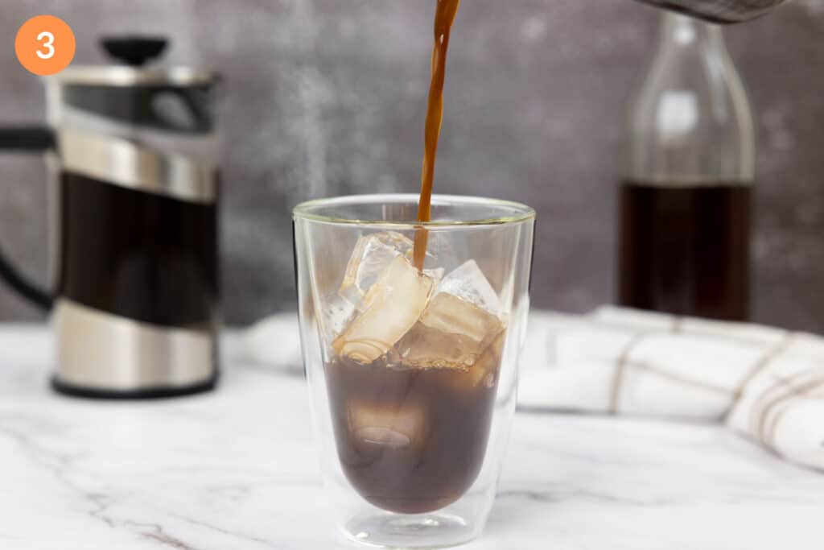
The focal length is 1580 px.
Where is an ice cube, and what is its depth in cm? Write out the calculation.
Pixel: (447, 335)
Edge pixels: (389, 356), (496, 316)
Apparent size = √((496 - 389)² + (356 - 316)²) = 114 px
Physical size ≈ 3.9 cm
Distance = focal length · physical size / apparent size = 1580 · 3.9 / 114 = 54.1 cm
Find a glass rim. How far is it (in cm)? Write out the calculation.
Pixel: (414, 198)
Edge pixels: (294, 209), (536, 214)
Apparent size = √((536 - 294)² + (214 - 209)²) = 242 px
Physical size ≈ 8.6 cm
Distance = focal length · physical size / apparent size = 1580 · 8.6 / 242 = 56.1 cm
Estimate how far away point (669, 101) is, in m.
0.77
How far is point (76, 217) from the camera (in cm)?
71.2
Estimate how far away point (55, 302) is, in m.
0.73
